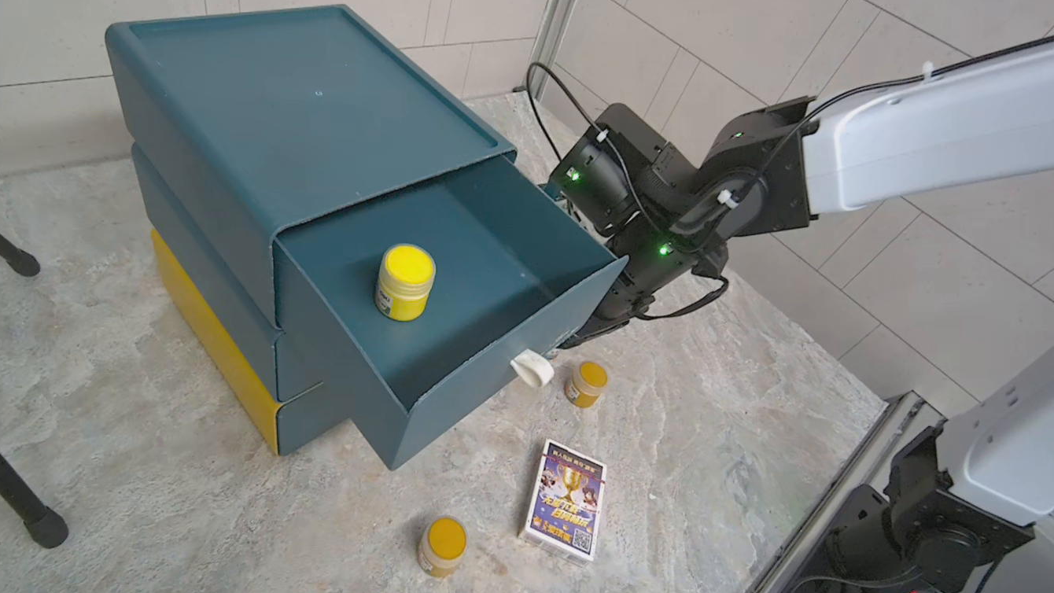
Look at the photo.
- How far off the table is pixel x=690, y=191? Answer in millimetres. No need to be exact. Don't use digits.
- Two hundred twenty-five millimetres.
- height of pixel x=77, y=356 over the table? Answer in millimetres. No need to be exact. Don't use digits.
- Zero millimetres.
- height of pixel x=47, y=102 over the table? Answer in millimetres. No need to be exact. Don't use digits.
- Fifty-one millimetres.
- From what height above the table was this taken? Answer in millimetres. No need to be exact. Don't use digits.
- Four hundred five millimetres.
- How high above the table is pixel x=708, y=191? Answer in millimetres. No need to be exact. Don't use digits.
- Two hundred thirty-five millimetres.
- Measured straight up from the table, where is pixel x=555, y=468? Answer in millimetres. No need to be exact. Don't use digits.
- Sixteen millimetres.
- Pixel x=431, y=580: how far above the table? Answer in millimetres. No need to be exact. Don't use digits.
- Zero millimetres.
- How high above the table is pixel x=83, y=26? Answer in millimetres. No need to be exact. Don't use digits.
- One hundred fifteen millimetres.
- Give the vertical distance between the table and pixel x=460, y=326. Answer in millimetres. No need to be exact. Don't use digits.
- One hundred fifty-two millimetres.
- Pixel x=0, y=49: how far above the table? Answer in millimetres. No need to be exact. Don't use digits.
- One hundred millimetres.
